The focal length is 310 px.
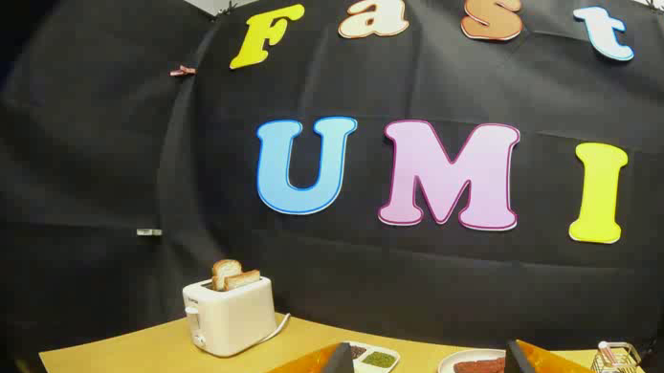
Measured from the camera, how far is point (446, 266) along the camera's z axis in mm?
700

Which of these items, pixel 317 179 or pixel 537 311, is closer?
pixel 537 311

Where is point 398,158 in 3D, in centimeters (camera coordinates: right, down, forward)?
(16.8, -8.5, 79.3)

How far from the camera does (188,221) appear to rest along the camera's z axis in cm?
113.8

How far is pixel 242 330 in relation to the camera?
1.970 feet

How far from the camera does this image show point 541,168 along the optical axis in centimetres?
64.2

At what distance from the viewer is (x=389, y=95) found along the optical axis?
840mm

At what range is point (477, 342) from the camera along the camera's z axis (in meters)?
0.63

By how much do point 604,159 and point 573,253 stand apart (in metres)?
0.30

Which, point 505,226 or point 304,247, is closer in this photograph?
point 505,226

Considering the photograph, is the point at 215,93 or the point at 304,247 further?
the point at 215,93

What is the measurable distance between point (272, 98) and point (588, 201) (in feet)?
3.32

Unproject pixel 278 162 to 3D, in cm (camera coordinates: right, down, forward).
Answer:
(-16.5, -8.5, 94.8)

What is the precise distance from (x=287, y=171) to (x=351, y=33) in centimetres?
55.2

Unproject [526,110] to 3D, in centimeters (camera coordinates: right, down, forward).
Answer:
(48.3, -24.5, 68.0)

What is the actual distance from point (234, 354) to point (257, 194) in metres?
0.55

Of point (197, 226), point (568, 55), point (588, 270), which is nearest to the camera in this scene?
point (588, 270)

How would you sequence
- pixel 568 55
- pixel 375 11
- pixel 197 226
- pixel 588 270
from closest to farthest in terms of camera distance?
pixel 588 270 → pixel 568 55 → pixel 375 11 → pixel 197 226

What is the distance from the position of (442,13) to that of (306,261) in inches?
37.53

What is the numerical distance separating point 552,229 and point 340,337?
0.61m

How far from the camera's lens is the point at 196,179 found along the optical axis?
1145mm

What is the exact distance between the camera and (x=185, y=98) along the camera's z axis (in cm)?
123.3

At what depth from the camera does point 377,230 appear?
78.7 centimetres
